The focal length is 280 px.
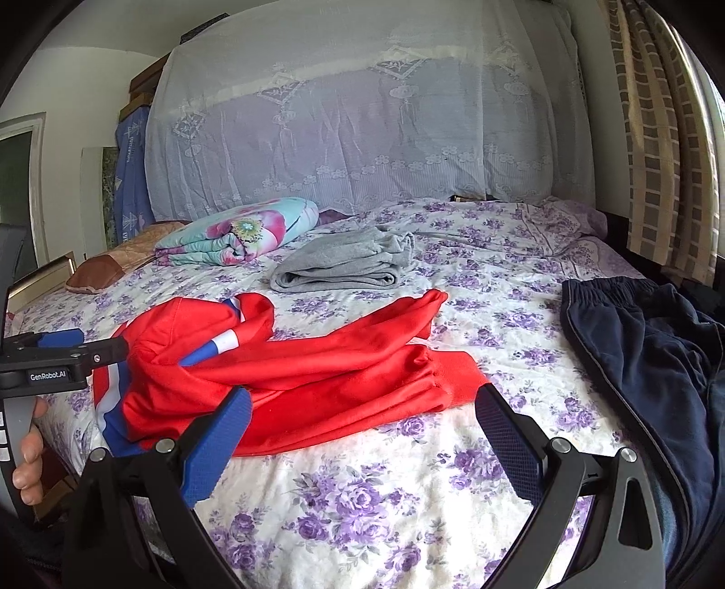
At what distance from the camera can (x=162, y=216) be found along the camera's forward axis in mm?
1057

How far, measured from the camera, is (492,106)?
65.3cm

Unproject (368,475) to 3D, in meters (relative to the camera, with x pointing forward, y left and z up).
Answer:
(0.170, -0.003, -0.117)

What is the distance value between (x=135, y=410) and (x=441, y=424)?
10.44 inches

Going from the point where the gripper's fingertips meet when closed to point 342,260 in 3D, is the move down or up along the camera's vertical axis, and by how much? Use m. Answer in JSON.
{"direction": "up", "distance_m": 0.119}

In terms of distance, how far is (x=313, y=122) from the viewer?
2.735 feet

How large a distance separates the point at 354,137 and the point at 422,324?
0.831 meters

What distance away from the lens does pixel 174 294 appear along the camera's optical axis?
0.506m

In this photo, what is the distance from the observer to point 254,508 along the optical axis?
0.463ft

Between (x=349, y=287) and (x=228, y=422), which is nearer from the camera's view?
(x=228, y=422)

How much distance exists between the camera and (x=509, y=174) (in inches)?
28.84

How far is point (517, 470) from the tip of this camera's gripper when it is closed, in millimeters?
79

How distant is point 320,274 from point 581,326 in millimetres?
423

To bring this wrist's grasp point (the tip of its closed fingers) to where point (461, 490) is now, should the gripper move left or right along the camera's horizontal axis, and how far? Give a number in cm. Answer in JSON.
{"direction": "right", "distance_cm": 6.6}

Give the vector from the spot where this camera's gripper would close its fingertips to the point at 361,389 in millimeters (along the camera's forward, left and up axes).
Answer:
(116, 4, -36)

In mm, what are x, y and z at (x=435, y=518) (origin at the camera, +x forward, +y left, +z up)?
(137, -45, -134)

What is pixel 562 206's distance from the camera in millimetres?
666

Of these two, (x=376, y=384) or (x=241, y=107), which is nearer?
(x=376, y=384)

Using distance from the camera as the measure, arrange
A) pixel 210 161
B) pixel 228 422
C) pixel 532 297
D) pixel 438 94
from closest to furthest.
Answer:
pixel 228 422, pixel 532 297, pixel 438 94, pixel 210 161

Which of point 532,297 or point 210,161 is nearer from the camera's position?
point 532,297

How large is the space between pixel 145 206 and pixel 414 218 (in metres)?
1.435

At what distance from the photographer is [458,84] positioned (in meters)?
0.654

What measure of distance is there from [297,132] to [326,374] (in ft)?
3.142

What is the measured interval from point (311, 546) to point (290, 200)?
962 millimetres

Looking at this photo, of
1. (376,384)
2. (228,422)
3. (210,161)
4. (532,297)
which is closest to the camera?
(228,422)

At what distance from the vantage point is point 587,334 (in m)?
0.268

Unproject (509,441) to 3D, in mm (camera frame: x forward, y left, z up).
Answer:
(77, -49, -45)
